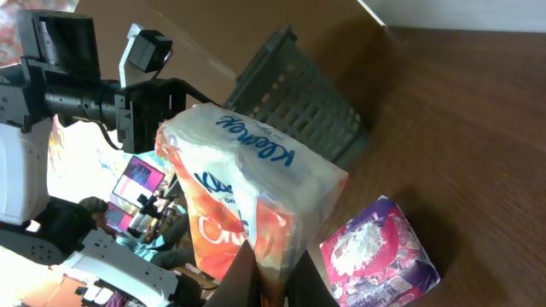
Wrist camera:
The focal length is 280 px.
Is the point at (103, 149) or is the point at (369, 55) the farther one from the camera?
(1) the point at (103, 149)
(2) the point at (369, 55)
-> 1
In this image, is the point at (226, 38) over 62 cm away from the camera?
(1) No
(2) Yes
-> 2
How long would a straight line from the point at (103, 149) to the point at (97, 261) be?
(1) 247.4 cm
(2) 51.2 cm
(3) 112.6 cm
(4) 23.3 cm
-> 1
